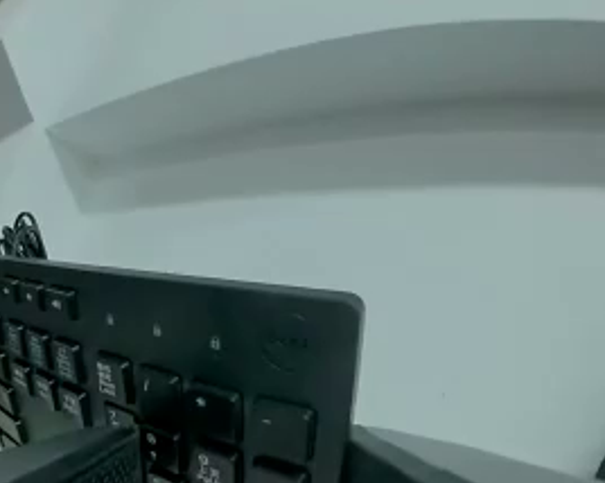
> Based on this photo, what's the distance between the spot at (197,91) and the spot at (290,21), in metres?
~0.189 metres
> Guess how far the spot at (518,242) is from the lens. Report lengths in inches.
~17.2 inches
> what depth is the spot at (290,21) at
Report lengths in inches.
~17.9 inches
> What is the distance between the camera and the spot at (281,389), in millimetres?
~74 millimetres
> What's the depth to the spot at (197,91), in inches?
~20.8 inches
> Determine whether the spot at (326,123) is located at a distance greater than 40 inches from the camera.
nope
